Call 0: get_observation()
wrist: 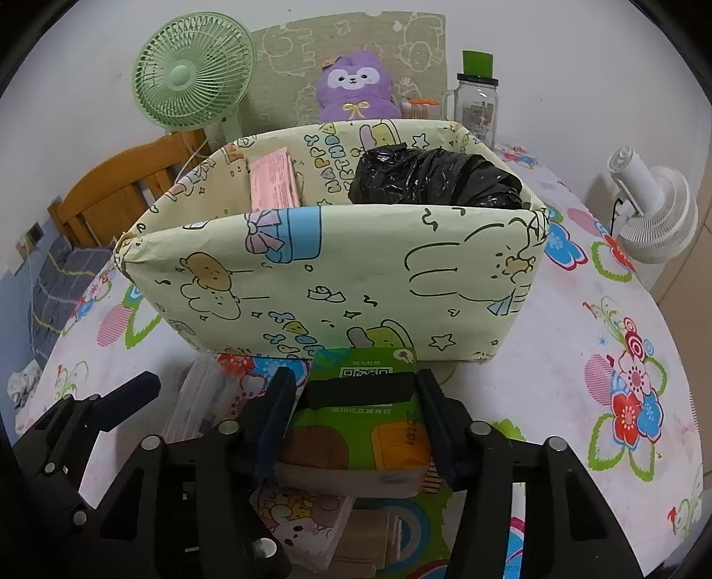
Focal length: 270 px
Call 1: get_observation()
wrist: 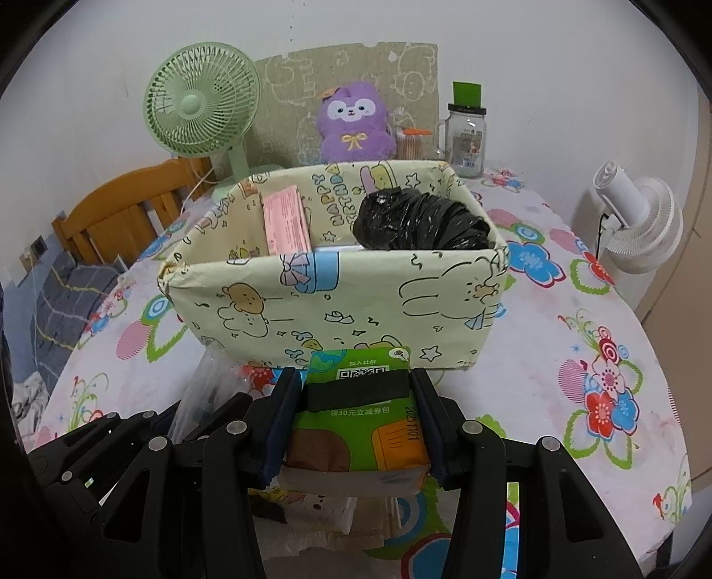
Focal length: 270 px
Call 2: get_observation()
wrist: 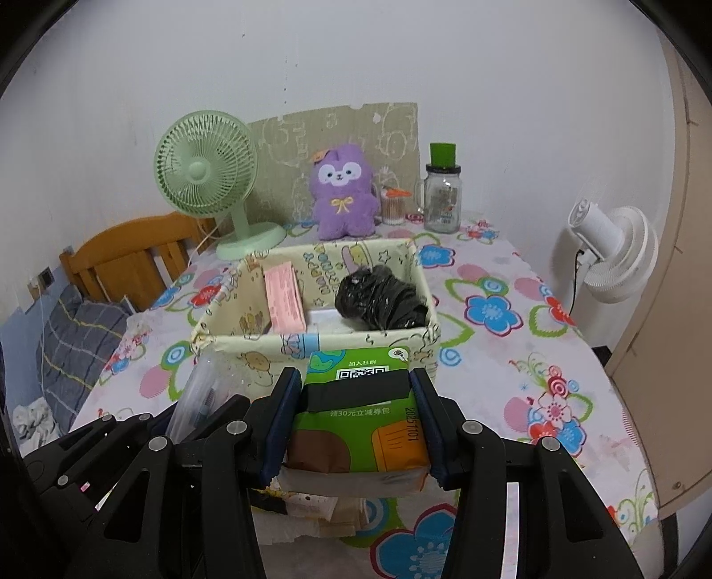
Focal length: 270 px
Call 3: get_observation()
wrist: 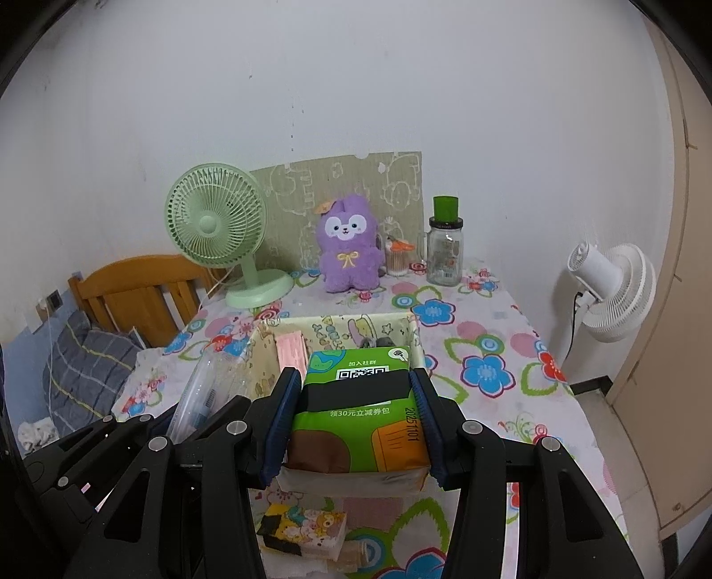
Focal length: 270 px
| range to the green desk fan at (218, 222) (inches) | 17.4 |
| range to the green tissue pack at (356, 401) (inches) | 4.1 |
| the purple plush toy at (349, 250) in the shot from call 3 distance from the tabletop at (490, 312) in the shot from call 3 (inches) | 12.2 |
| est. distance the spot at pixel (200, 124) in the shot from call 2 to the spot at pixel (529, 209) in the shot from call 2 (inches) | 31.9 |
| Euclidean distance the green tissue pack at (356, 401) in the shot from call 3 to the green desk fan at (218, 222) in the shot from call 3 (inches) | 18.1 |
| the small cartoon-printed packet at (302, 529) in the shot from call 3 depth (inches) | 6.8 |
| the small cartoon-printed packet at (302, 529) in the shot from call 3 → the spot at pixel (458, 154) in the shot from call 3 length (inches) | 28.8 |
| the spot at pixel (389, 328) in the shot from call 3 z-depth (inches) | 13.1 |
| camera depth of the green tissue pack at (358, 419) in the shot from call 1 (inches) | 3.7 |
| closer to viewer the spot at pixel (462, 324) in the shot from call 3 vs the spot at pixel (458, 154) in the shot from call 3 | spot at pixel (462, 324) in the shot from call 3 |
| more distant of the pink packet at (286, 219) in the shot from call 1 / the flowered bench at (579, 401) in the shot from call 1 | pink packet |
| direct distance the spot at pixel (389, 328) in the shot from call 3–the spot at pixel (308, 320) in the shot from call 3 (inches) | 3.9 |
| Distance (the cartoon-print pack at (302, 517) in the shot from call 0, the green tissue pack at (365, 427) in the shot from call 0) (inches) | 1.6 |
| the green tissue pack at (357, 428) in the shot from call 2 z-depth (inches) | 3.6 |
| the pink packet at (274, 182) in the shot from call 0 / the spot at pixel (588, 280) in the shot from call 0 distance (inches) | 11.2 |
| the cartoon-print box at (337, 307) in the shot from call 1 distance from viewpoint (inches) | 5.5 |
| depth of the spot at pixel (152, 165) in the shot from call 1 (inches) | 21.5 |
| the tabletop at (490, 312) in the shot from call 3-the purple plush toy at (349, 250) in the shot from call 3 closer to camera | tabletop |
